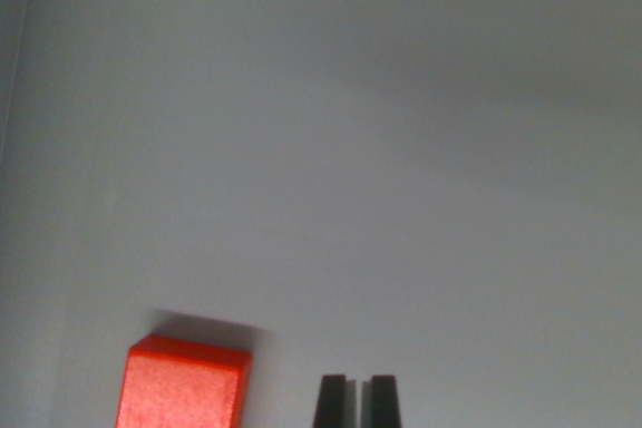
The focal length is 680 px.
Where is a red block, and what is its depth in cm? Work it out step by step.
Position in the image: (182, 383)
Opposite edges: (124, 379), (243, 400)
Span in the image = √((243 - 124)² + (400 - 379)²) = 121 px
Actual span ≈ 4.6 cm
Distance from the camera = focal length · actual span / span in the image = 680 · 4.6 / 121 = 25.9 cm
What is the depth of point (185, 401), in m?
0.263
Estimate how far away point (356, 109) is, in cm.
27.7
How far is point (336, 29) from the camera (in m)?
0.276
